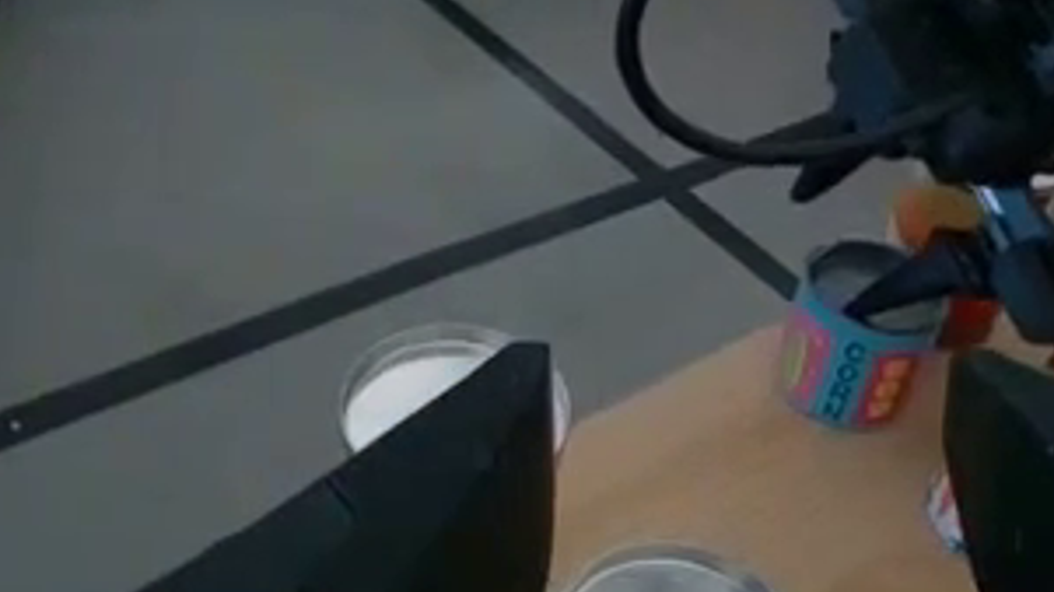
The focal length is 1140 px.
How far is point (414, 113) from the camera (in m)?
2.449
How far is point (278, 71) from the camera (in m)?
2.472
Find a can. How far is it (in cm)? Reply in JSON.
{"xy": [852, 359], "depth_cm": 47.4}
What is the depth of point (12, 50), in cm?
234.3
